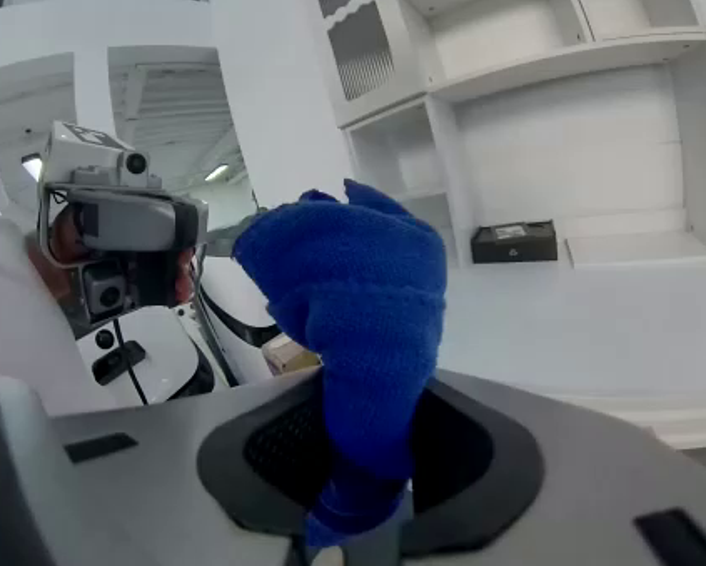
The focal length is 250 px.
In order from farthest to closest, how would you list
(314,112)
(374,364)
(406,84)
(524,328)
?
(314,112), (406,84), (524,328), (374,364)

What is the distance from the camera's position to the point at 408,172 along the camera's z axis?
2.738ft

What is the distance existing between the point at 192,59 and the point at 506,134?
2479 mm

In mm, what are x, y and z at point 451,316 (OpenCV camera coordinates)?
(229, 82, 566)

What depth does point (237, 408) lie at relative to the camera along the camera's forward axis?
7.6 centimetres

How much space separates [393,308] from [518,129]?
2.760 feet

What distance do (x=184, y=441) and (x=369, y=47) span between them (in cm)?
87.6

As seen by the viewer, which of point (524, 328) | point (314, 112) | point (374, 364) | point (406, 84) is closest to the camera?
point (374, 364)

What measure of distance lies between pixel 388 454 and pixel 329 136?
1.330m

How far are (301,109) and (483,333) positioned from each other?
1.390 meters

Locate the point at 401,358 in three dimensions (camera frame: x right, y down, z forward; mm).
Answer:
(15, 25, 80)

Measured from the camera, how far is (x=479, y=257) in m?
0.711

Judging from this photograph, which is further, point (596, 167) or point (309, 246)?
point (596, 167)

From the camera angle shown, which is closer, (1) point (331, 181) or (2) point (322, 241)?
(2) point (322, 241)

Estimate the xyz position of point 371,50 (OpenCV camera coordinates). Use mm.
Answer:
(39, -666, 547)

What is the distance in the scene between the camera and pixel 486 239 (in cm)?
68.5

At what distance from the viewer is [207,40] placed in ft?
4.437

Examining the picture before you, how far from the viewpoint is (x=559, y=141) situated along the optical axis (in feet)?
1.687

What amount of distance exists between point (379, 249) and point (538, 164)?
32.39 inches

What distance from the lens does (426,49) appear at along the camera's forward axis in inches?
20.27

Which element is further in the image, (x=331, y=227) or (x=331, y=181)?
(x=331, y=181)

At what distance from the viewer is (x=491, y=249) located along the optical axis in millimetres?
676

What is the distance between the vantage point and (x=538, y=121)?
52.9 cm
